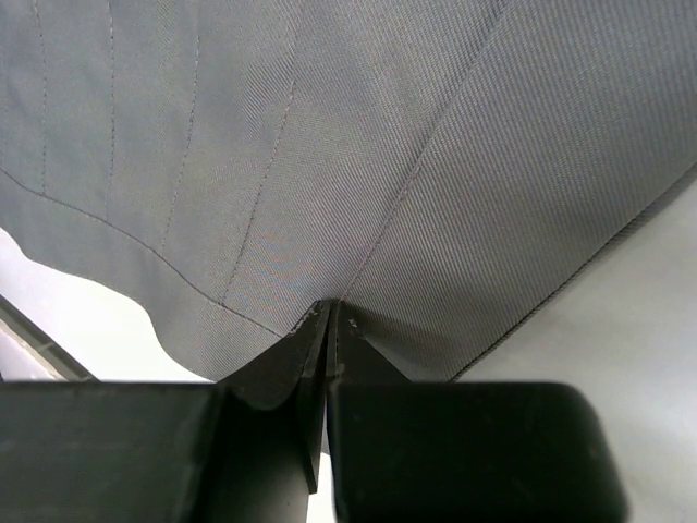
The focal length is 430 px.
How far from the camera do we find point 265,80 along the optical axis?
0.136m

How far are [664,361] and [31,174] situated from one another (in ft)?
0.986

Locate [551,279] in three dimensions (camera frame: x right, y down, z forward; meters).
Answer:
(0.052, 0.003, 0.109)

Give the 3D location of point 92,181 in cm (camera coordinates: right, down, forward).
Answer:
(-12.9, -4.4, 21.3)

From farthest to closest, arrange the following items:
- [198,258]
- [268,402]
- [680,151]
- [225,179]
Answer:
[198,258] > [225,179] > [680,151] > [268,402]

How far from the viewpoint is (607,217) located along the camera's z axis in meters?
0.098

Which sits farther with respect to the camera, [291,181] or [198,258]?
[198,258]

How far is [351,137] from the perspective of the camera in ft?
0.416

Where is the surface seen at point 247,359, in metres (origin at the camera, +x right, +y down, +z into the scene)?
(-0.043, 0.039, 0.183)

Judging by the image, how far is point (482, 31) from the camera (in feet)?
0.320

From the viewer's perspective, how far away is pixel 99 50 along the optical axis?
0.176 m

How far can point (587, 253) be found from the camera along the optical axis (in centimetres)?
10.3

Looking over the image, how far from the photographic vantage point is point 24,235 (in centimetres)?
27.0

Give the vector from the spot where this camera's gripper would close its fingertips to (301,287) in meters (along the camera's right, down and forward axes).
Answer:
(-0.011, -0.010, 0.004)

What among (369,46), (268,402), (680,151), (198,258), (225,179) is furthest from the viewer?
(198,258)

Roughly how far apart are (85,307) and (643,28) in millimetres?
292

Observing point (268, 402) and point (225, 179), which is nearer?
point (268, 402)

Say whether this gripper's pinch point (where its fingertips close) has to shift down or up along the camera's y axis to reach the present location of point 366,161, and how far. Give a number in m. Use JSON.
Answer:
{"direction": "up", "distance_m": 0.048}

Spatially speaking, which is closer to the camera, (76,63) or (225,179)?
(225,179)

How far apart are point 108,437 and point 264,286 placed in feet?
0.432

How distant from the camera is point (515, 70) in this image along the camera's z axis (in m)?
0.098

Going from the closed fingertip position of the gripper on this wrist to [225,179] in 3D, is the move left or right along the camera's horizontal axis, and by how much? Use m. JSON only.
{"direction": "left", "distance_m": 0.040}

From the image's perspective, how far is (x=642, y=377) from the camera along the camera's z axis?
10.4 cm

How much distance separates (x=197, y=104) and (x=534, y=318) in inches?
5.36

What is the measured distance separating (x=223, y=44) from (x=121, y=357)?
0.198m

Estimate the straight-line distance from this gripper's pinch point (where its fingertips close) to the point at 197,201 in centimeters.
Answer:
7.4

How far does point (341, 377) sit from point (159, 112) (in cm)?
14.2
